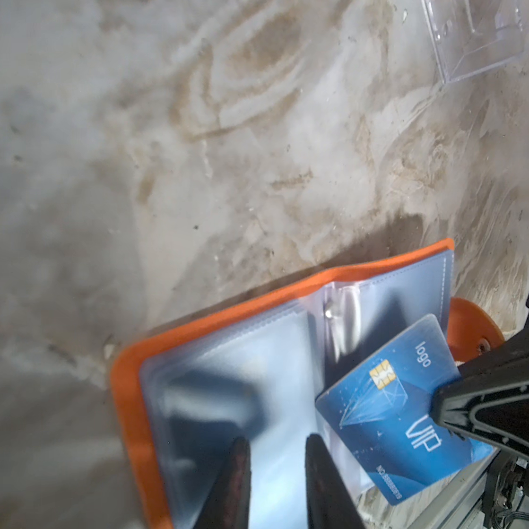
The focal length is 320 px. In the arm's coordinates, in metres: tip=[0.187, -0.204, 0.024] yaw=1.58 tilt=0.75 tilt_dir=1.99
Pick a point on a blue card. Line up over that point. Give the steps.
Blue card: pixel (395, 415)
Spot straight below the gripper: (251, 439)
Gap right in the picture ≈ 0.059 m
Gap up in the picture ≈ -0.010 m (as if seen from straight overhead; perspective puts the point's pixel above the landing spot)
Picture right, in the arm's axes = (cos(yaw), sin(yaw)) = (cos(1.58), sin(1.58)) = (-0.009, 1.000)
Picture up, in the arm's axes = (-sin(yaw), cos(yaw)) = (-1.000, -0.009)
Move = gap right × picture right + gap up × picture up = 0.059 × (-0.009, 1.000) + (-0.010) × (-1.000, -0.009) = (0.009, 0.059) m
New position = tip + move = (0.187, -0.204) + (0.009, 0.059) = (0.196, -0.145) m
Length of the move = √(0.009² + 0.059²) = 0.060 m
Lined up to begin with (within 0.02 m)? 0.060 ≥ 0.02, so no
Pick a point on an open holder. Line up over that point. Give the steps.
Open holder: pixel (128, 394)
Spot straight below the gripper: (251, 439)
Gap right in the picture ≈ -0.034 m
Gap up in the picture ≈ 0.025 m
Picture right, in the arm's axes = (cos(yaw), sin(yaw)) = (cos(1.58), sin(1.58)) = (-0.009, 1.000)
Picture up, in the arm's axes = (-sin(yaw), cos(yaw)) = (-1.000, -0.009)
Move = gap right × picture right + gap up × picture up = -0.034 × (-0.009, 1.000) + 0.025 × (-1.000, -0.009) = (-0.025, -0.034) m
New position = tip + move = (0.187, -0.204) + (-0.025, -0.034) = (0.162, -0.238) m
Length of the move = √((-0.025)² + (-0.034)²) = 0.042 m
Lined up to begin with (within 0.02 m)? 0.042 ≥ 0.02, so no
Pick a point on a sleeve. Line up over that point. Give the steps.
Sleeve: pixel (378, 292)
Spot straight below the gripper: (251, 439)
Gap right in the picture ≈ 0.055 m
Gap up in the picture ≈ 0.037 m
Picture right, in the arm's axes = (cos(yaw), sin(yaw)) = (cos(1.58), sin(1.58)) = (-0.009, 1.000)
Picture up, in the arm's axes = (-sin(yaw), cos(yaw)) = (-1.000, -0.009)
Move = gap right × picture right + gap up × picture up = 0.055 × (-0.009, 1.000) + 0.037 × (-1.000, -0.009) = (-0.037, 0.055) m
New position = tip + move = (0.187, -0.204) + (-0.037, 0.055) = (0.150, -0.149) m
Length of the move = √((-0.037)² + 0.055²) = 0.066 m
Lined up to begin with (within 0.02 m)? 0.066 ≥ 0.02, so no
